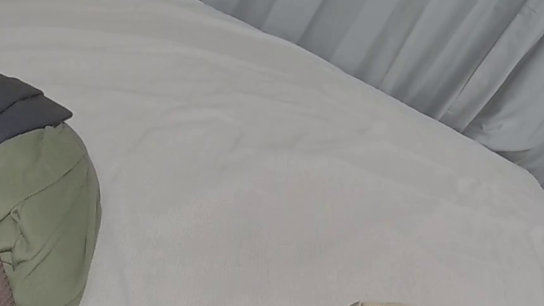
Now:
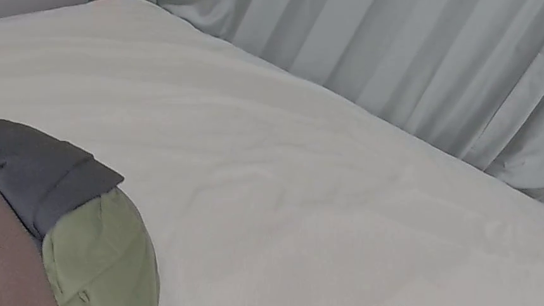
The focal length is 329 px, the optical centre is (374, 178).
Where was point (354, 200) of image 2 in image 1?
[318, 147]
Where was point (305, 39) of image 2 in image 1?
out of view
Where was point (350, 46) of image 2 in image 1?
[323, 3]
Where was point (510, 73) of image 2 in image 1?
[488, 34]
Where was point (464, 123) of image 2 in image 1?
[441, 84]
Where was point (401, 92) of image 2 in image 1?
[376, 51]
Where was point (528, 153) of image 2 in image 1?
[506, 116]
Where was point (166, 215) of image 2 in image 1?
[115, 152]
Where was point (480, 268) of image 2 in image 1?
[450, 219]
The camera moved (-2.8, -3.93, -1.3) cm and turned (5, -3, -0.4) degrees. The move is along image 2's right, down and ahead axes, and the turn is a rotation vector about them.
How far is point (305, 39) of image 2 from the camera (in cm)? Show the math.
Same point in image 1: out of view, so can't triangulate
Depth by eye ≈ 101.1 cm
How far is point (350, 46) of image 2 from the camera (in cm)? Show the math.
Same point in image 1: (323, 3)
Lens distortion: too large to triangulate
Depth by eye ≈ 107.7 cm
